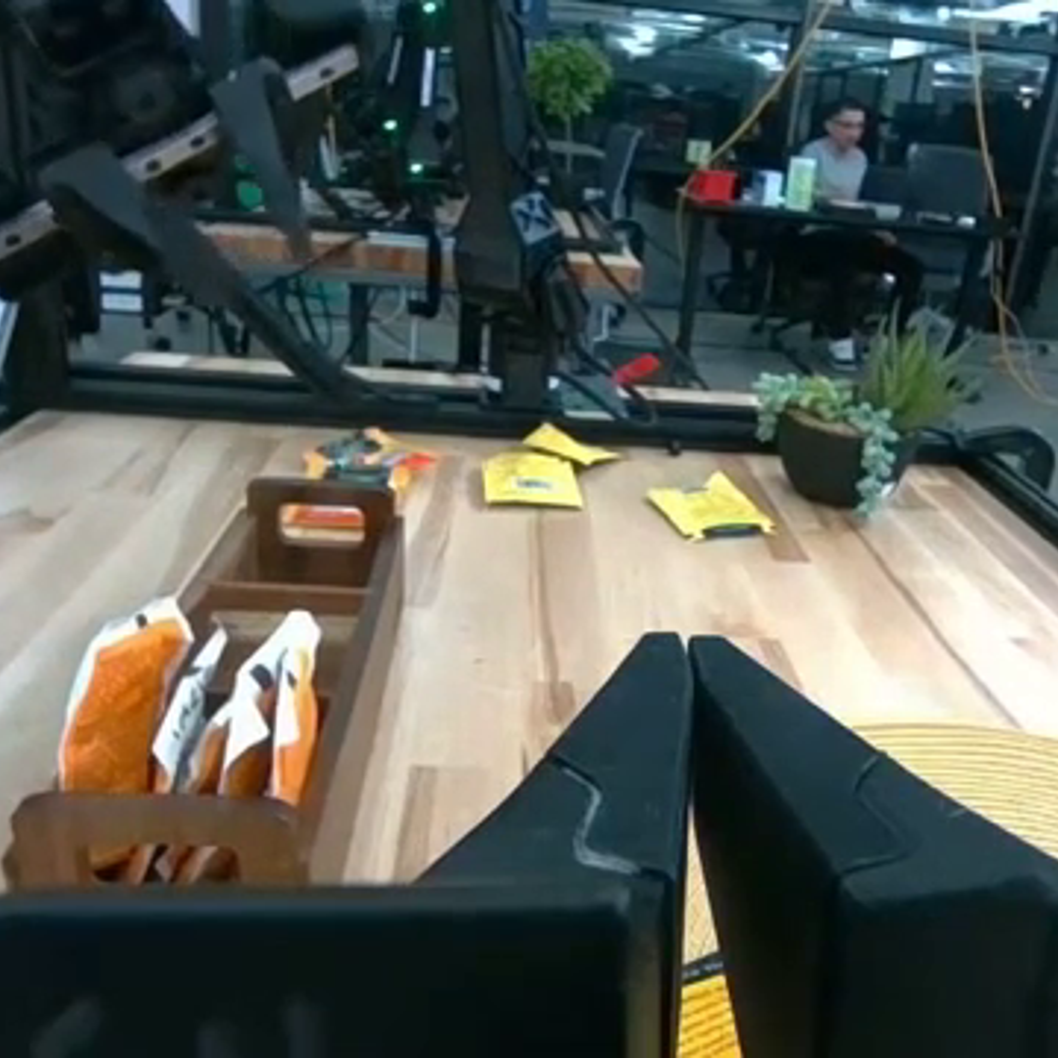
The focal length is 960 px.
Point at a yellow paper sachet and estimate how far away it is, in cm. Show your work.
Location: (530, 480)
Opposite edges: (483, 480), (574, 480)
Span in pixels = 574 - 483 = 91 px
Actual span ≈ 6.2 cm
Distance = focal length * actual span / span in pixels = 960 * 6.2 / 91 = 65.4 cm
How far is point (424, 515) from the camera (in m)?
0.60
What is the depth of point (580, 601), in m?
0.52
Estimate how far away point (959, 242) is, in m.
4.56
